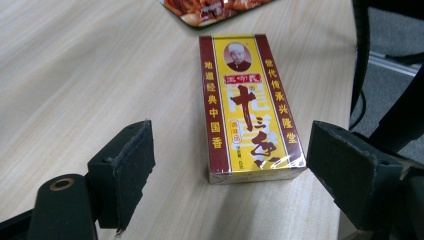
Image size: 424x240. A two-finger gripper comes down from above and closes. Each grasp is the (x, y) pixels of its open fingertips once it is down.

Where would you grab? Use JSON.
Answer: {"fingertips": [[187, 107], [289, 102]]}

